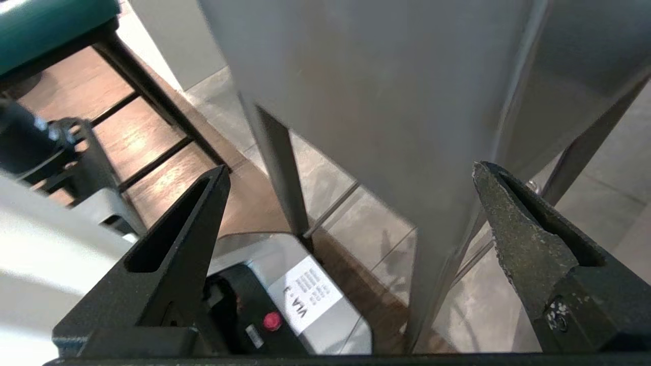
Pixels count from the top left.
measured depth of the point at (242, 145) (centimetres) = 114.4
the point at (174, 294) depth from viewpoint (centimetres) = 7.7
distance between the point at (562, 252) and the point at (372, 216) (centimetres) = 83.0
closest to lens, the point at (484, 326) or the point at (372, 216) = point at (484, 326)
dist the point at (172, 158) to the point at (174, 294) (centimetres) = 120.3
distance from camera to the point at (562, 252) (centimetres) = 7.6
